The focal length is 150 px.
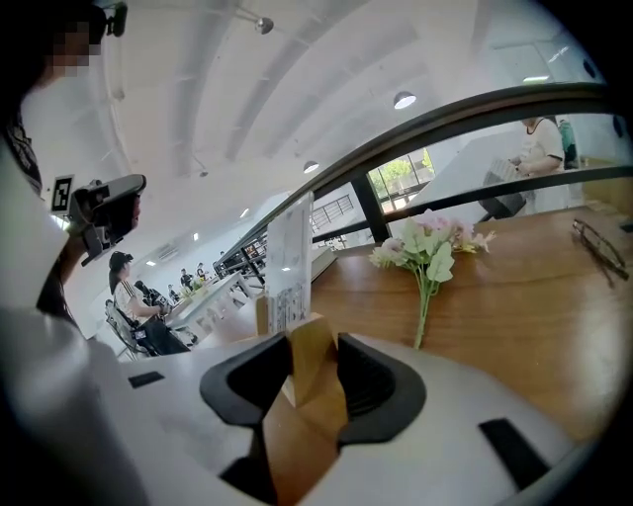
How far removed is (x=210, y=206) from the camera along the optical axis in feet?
12.396

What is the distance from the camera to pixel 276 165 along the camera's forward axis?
476.5cm

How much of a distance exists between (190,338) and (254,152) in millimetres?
5353

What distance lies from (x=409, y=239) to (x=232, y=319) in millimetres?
558

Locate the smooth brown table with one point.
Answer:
[524,325]

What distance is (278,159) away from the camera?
4.744m

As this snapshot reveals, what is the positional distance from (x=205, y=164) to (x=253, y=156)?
157.7 centimetres

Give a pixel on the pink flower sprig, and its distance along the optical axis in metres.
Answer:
[427, 245], 0.199 metres

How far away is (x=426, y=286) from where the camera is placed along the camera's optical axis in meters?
0.176

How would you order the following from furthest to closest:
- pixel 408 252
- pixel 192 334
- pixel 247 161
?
pixel 247 161
pixel 192 334
pixel 408 252

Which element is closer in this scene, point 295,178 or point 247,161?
point 247,161

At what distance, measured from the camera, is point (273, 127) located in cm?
337.6

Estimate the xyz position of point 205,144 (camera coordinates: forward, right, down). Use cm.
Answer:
(261.1, -268.6, -273.2)

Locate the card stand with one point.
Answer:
(290,266)

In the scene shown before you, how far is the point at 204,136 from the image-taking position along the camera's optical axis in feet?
7.718

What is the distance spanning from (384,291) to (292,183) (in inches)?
236.26

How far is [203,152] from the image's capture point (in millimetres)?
2821

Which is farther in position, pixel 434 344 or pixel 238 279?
pixel 238 279

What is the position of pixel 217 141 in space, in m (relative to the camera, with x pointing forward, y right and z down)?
(2.789, -2.486, -2.907)

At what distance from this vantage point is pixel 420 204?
1.209ft
